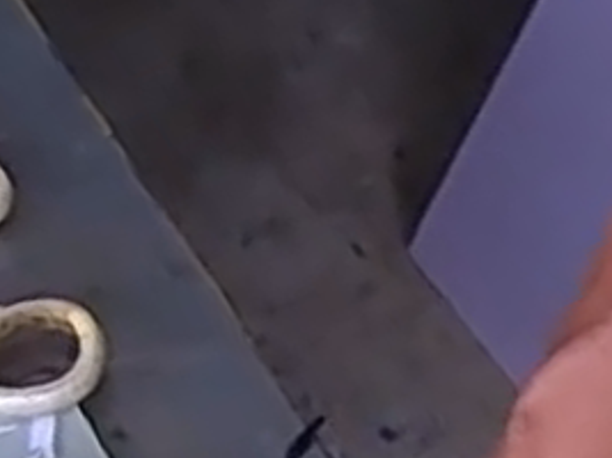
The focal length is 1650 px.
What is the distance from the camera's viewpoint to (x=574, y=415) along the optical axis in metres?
0.362

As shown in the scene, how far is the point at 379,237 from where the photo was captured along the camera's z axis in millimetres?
1509

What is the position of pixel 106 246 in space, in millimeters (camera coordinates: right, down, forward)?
(-67, 6, 556)

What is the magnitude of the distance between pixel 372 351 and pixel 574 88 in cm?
29.1

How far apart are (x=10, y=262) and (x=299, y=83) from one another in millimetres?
1098

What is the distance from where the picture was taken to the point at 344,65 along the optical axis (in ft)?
5.373

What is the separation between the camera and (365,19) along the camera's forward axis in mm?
1673

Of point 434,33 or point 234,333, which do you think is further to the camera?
point 434,33

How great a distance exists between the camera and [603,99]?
1268 mm

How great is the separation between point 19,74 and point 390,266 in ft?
2.963

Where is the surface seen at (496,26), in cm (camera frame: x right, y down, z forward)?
(18.7, -19.9, 163.6)

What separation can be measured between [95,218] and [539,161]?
0.810 metres

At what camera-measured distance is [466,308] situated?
4.694 feet

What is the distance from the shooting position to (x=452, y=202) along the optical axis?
1.412m

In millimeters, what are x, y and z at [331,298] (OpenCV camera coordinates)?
(22, 62, 1469)

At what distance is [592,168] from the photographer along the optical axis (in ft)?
4.230

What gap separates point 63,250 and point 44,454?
3.17 inches

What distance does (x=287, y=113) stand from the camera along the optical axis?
1.605 metres

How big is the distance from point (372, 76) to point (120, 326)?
1.110m
